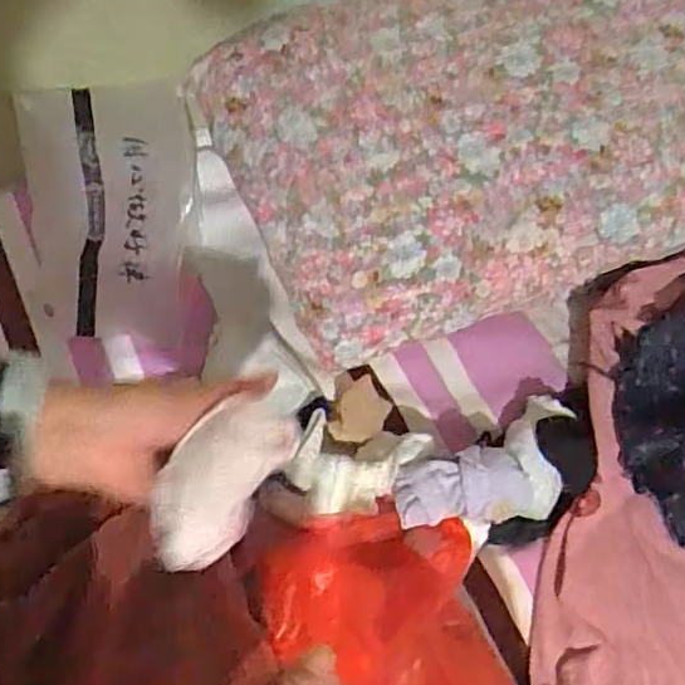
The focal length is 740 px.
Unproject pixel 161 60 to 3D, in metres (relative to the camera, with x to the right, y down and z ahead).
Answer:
(-0.168, -0.261, 0.683)

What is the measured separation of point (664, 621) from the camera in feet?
1.95

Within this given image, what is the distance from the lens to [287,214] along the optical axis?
0.59m

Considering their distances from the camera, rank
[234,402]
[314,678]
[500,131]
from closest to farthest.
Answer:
1. [314,678]
2. [234,402]
3. [500,131]

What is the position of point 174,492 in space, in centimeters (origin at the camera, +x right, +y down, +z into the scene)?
(-9.3, 8.3, 41.5)

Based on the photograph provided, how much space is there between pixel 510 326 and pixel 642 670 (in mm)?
309

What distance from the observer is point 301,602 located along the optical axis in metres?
0.55

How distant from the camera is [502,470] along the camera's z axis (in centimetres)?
58.9

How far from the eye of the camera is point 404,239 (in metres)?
0.58

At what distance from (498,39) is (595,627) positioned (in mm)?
492

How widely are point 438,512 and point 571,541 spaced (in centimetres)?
12.7

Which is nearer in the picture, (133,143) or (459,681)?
(459,681)

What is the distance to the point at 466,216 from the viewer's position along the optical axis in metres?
0.59

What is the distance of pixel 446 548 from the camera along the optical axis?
1.960ft

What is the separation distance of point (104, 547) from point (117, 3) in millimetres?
450

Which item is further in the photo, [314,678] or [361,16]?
[361,16]

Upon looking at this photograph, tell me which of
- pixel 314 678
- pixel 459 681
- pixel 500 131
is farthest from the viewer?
pixel 500 131

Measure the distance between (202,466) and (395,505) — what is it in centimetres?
23.1

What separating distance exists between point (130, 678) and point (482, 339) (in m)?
0.41

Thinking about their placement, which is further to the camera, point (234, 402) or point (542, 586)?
point (542, 586)

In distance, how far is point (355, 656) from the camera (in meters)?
0.52

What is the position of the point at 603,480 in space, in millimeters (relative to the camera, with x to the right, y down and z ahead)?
(217, 115, 616)

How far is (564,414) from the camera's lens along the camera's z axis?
2.091 ft
